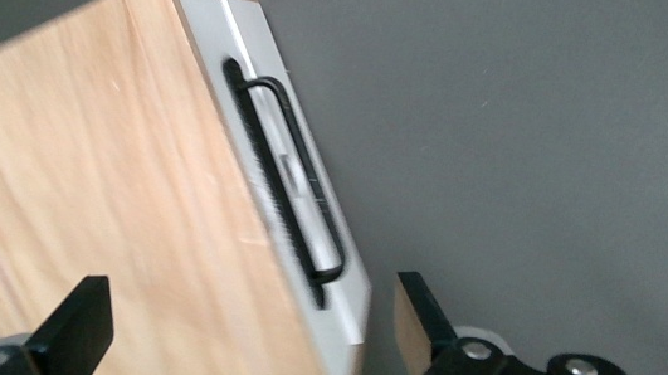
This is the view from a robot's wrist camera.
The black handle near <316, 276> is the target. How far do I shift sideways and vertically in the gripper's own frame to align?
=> 1.3 inches right / 3.0 inches down
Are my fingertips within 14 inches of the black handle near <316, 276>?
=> Yes
